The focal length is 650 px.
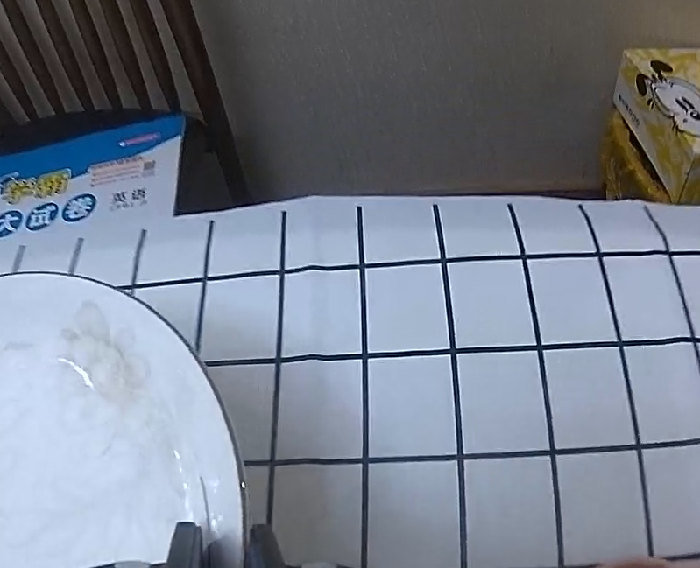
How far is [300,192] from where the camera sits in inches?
47.71

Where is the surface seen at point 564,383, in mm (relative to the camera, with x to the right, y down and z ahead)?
(93, 39, 266)

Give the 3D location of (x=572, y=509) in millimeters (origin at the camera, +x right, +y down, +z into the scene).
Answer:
(91, 84, 236)

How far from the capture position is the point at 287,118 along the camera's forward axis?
1.063 meters

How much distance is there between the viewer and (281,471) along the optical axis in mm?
256

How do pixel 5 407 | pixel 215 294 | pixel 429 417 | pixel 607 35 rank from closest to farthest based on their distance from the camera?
1. pixel 5 407
2. pixel 429 417
3. pixel 215 294
4. pixel 607 35

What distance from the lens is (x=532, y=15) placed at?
905 millimetres

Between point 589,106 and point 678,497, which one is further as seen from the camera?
point 589,106

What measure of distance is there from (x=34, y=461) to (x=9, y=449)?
0.037ft

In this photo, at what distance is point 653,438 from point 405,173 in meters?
0.968

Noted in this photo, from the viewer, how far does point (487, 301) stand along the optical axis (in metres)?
0.292

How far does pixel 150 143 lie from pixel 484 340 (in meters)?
0.671

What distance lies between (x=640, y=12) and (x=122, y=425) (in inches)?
39.45

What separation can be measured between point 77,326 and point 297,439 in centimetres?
11.2

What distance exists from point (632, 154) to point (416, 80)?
363mm

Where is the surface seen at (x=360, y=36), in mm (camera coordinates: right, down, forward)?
(28, -374, 939)

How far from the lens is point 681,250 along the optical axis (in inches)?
11.76

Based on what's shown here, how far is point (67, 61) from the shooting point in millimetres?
879

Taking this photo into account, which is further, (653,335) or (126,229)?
(126,229)

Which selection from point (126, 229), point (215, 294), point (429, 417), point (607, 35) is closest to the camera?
point (429, 417)

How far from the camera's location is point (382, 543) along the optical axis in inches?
9.27

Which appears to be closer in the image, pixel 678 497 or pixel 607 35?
pixel 678 497

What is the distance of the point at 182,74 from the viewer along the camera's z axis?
2.849 ft
